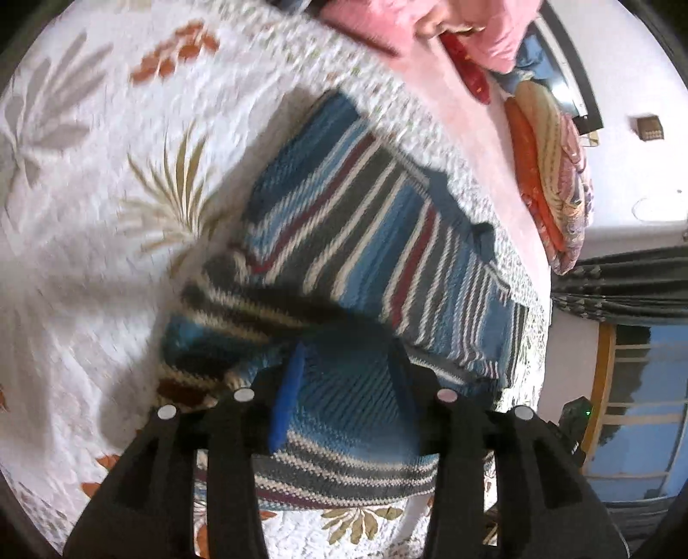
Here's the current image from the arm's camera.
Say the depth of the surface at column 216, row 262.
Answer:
14.7 cm
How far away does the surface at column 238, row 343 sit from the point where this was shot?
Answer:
15.6 cm
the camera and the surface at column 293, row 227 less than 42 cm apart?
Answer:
yes
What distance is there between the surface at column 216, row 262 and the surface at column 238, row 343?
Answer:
5.3 cm
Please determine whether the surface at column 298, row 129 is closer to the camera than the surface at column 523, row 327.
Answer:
yes
